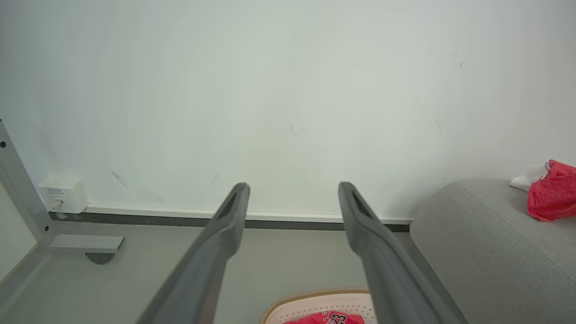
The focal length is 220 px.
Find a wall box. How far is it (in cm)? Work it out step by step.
Pixel: (62, 194)
Opposite edges: (55, 175), (75, 213)
Size in pixels = √((75 - 55)² + (213 - 175)²) = 43 px
True size ≈ 11.9 cm
Depth = focal length · true size / size in pixels = 220 · 11.9 / 43 = 60.9 cm
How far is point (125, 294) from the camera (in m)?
0.520
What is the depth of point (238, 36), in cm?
47.1
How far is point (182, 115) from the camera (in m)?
0.547
